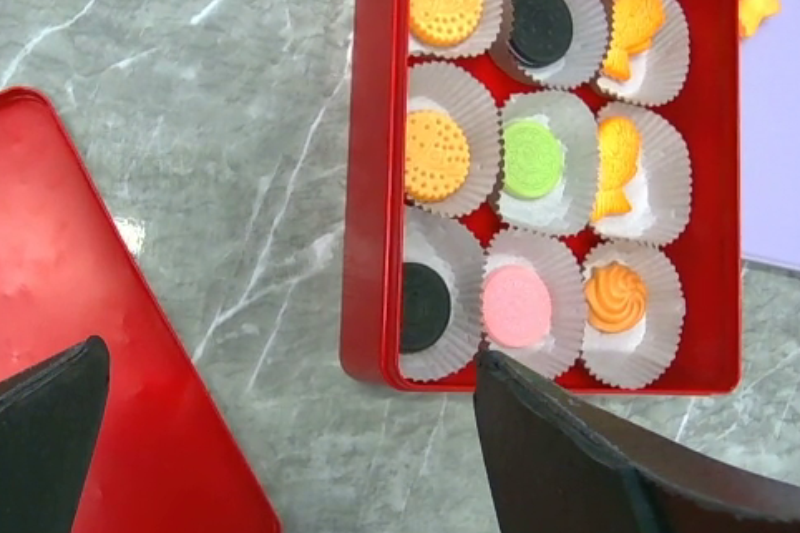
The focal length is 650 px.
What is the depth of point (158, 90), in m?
0.32
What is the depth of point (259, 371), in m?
0.32
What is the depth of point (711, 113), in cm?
36.0
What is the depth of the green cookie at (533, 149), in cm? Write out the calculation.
True size: about 4.3 cm
Endpoints: (532, 121), (535, 198)
Apparent size = sqrt((535 - 532)^2 + (198 - 121)^2) = 77 px
Depth = focal length * true size / apparent size = 650 * 4.3 / 77 = 36.3 cm
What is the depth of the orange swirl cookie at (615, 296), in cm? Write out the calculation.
True size: about 4.0 cm
Endpoints: (615, 263), (615, 332)
Apparent size = 332 - 263 = 69 px
Depth = focal length * true size / apparent size = 650 * 4.0 / 69 = 37.7 cm
